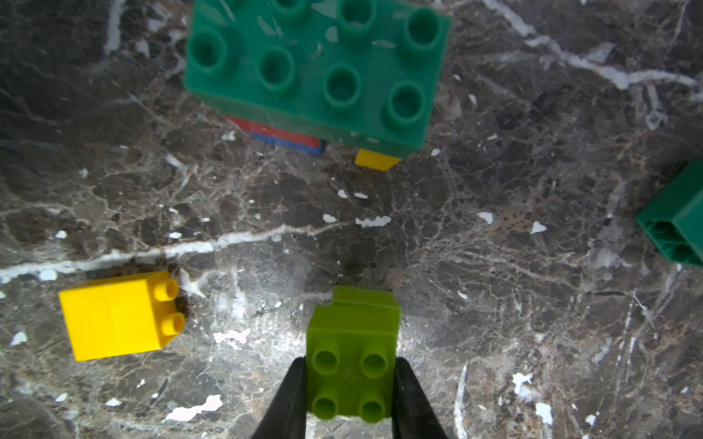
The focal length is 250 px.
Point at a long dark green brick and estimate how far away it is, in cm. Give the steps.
Pixel: (316, 72)
Edges: (188, 40), (434, 95)
Apparent size = sqrt((434 - 188)^2 + (95 - 40)^2) = 252 px
Actual size ≈ 6.0 cm
Depth = focal length * actual size / apparent size = 250 * 6.0 / 252 = 6.0 cm
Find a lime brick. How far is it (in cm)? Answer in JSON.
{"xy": [354, 342], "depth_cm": 8.5}
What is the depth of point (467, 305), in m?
0.132
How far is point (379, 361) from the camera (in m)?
0.085
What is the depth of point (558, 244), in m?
0.131
